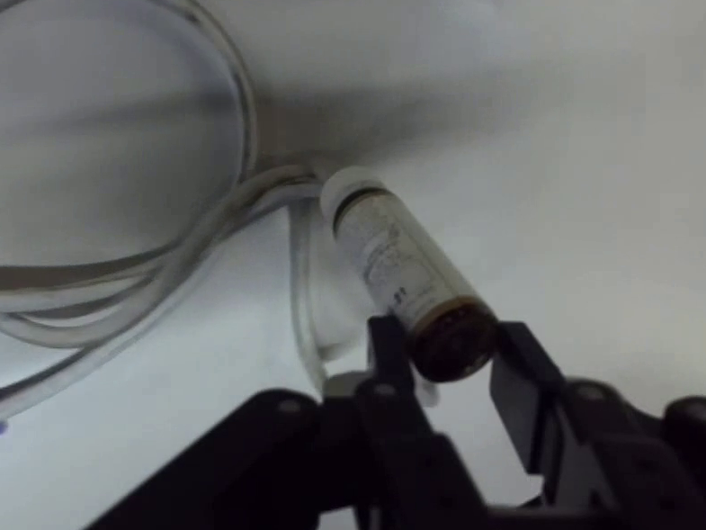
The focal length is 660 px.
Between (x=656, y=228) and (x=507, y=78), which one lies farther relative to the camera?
(x=656, y=228)

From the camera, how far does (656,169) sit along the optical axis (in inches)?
17.57

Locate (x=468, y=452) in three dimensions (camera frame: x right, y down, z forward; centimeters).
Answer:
(7.1, 11.6, 40.6)

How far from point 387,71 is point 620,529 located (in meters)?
0.27

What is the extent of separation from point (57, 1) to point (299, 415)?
0.21m

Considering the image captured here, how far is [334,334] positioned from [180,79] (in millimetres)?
142

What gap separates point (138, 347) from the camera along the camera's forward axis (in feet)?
0.94

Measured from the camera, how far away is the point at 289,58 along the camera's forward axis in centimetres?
30.0

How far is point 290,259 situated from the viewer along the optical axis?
0.32 m

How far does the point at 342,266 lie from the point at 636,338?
253 mm

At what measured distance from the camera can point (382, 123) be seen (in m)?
0.33

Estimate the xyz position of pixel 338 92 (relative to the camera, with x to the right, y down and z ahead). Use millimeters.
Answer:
(-7, -82, 316)

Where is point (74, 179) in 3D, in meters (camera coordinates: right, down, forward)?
(-0.111, -0.034, 0.260)

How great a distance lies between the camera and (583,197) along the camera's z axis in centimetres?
41.6

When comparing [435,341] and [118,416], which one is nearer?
[435,341]

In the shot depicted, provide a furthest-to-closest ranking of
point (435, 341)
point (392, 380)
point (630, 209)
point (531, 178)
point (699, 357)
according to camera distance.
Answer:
point (699, 357), point (630, 209), point (531, 178), point (435, 341), point (392, 380)

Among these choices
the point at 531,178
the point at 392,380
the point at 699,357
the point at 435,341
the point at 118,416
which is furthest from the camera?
the point at 699,357

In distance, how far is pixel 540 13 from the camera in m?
0.37

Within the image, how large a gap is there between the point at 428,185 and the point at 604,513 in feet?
0.88

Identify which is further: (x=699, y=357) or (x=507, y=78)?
(x=699, y=357)

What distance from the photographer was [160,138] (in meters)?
0.28

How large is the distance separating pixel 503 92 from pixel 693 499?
307 millimetres

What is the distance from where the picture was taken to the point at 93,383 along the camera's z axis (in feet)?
0.91
